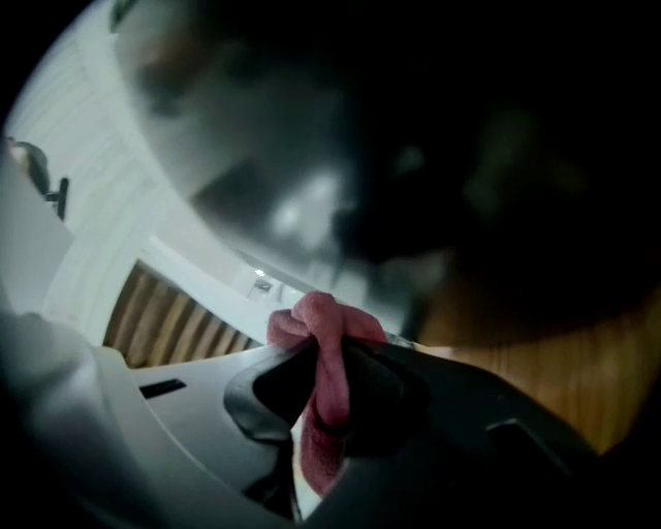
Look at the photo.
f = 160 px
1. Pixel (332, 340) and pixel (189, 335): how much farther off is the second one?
Roughly 1.382 metres.
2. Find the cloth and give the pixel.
(322, 336)
